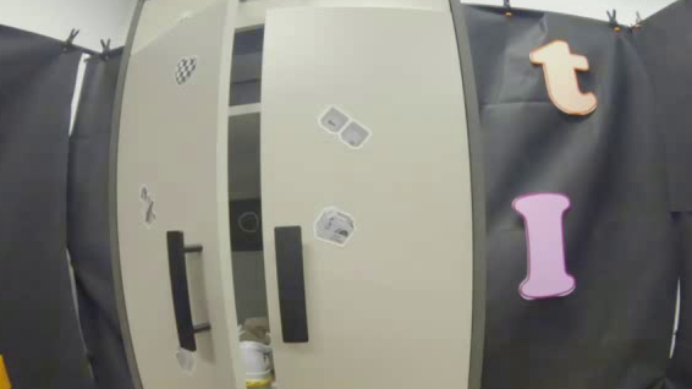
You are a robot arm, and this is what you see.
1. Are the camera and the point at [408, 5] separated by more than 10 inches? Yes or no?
yes
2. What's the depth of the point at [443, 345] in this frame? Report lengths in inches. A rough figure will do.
17
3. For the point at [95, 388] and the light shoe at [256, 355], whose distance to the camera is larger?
point at [95, 388]
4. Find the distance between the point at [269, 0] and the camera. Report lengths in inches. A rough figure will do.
22
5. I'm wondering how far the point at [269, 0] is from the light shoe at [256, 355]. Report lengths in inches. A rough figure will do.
24
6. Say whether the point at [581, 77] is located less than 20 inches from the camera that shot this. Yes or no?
no
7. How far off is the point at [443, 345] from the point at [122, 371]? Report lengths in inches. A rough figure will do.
44
